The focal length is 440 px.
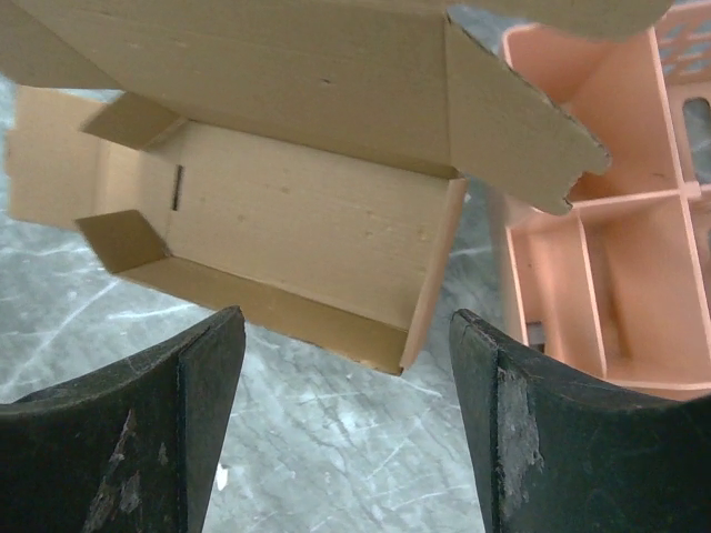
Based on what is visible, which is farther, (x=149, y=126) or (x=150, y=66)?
(x=149, y=126)

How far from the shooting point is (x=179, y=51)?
162 mm

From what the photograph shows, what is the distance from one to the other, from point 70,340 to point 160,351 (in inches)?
9.70

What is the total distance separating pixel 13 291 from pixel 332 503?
26.1cm

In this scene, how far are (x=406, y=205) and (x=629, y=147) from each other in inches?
4.57

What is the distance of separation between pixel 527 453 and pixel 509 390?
0.54 inches

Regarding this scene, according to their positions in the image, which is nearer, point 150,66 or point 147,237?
point 150,66

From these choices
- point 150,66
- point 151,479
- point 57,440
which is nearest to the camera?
point 57,440

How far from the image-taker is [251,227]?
0.912 ft

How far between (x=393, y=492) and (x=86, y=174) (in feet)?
0.940

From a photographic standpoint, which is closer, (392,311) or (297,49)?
(297,49)

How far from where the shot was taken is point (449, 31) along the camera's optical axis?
0.100 m

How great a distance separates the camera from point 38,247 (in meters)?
0.302

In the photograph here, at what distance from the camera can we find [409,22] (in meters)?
0.102

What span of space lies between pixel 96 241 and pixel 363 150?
16.0 centimetres

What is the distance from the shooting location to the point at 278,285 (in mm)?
278

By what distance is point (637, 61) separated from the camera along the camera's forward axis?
197mm

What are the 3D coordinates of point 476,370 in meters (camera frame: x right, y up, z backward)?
(0.031, -0.030, -0.121)

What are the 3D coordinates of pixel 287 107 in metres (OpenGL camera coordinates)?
(-0.033, 0.066, -0.185)

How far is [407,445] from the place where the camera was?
0.877 feet

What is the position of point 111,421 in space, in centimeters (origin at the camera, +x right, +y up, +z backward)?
(-4.3, -2.7, -7.4)

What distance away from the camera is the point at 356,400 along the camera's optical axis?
0.272 meters

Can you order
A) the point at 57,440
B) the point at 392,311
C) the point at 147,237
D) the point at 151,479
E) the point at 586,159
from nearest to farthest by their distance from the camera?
the point at 57,440, the point at 151,479, the point at 586,159, the point at 392,311, the point at 147,237
